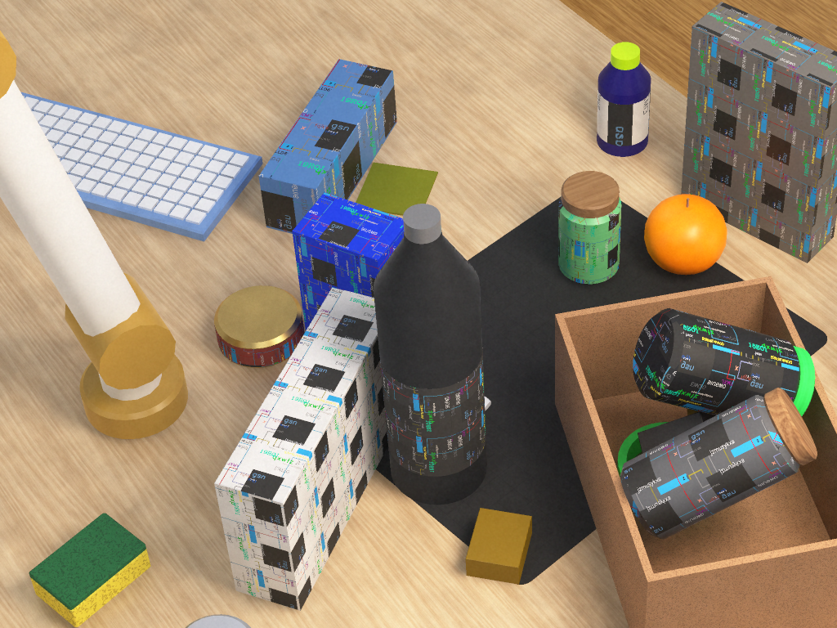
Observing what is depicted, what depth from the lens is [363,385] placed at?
162.6 cm

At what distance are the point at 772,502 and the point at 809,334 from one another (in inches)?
8.42

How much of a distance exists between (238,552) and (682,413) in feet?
1.44

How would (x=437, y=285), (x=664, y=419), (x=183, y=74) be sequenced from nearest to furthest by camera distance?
(x=437, y=285) < (x=664, y=419) < (x=183, y=74)

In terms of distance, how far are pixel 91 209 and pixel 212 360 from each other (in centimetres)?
26.7

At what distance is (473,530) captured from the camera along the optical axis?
5.356ft

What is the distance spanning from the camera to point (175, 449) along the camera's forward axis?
5.734ft

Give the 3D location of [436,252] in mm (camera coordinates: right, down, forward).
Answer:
(15, -49, 1503)

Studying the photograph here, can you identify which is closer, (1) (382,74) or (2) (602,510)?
(2) (602,510)

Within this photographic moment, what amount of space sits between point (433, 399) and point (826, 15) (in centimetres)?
195.3

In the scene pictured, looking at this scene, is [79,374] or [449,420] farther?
[79,374]

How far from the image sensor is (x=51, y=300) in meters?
1.89

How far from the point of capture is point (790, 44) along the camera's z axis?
1760mm

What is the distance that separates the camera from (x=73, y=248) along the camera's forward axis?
62.67 inches

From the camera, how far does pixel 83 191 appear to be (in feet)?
6.51

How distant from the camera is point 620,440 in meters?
1.72

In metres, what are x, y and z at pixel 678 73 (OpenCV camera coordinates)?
(0.445, -0.411, 3.214)
